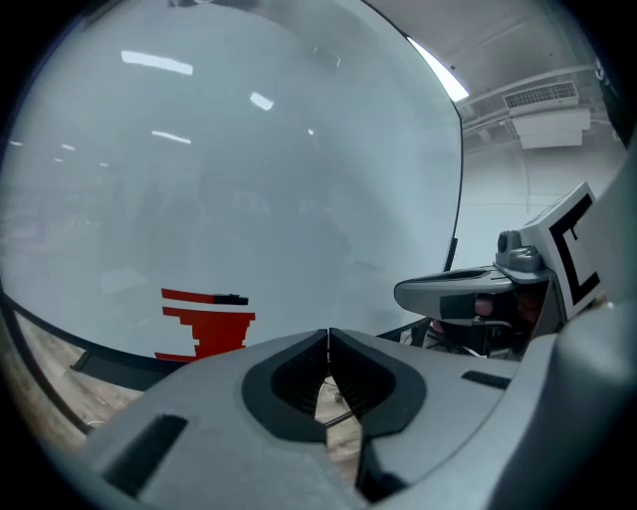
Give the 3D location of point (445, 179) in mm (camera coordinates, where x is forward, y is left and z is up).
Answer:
(337, -361, 218)

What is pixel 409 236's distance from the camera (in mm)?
286

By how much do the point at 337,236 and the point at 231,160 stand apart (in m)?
0.150

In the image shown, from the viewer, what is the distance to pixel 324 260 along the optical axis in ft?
0.644

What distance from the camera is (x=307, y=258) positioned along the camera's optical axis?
0.183 m

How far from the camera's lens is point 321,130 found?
151 mm

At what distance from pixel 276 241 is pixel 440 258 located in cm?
50.6

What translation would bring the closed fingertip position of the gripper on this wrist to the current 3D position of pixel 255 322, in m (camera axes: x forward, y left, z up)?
(0.059, 0.090, -0.030)

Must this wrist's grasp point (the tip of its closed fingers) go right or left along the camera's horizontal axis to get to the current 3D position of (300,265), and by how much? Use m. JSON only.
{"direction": "left", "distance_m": 0.034}

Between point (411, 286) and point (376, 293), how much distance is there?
0.157m

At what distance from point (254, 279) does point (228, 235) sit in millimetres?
55

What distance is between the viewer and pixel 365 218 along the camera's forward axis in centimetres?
21.4

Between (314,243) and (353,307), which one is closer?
(314,243)

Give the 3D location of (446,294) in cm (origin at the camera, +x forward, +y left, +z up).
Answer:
(9.0, -9.2, -2.9)

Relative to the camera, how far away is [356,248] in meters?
0.219

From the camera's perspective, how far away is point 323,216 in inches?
7.11

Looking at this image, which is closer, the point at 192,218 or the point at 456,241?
the point at 192,218

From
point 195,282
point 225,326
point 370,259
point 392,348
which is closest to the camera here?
point 392,348

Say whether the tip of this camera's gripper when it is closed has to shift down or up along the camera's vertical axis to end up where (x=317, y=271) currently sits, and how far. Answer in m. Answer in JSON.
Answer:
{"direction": "up", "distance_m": 0.032}

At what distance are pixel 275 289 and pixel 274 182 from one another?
120 mm

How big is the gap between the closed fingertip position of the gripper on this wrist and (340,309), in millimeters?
131

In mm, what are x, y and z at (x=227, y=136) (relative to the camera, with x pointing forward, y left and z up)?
(109, 90, 113)

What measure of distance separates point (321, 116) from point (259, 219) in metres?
0.148

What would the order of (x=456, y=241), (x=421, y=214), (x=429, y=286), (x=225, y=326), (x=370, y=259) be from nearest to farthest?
(x=429, y=286) → (x=225, y=326) → (x=370, y=259) → (x=421, y=214) → (x=456, y=241)

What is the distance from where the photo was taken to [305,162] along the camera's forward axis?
15.3 centimetres

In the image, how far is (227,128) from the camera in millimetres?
106

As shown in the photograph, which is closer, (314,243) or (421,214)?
(314,243)
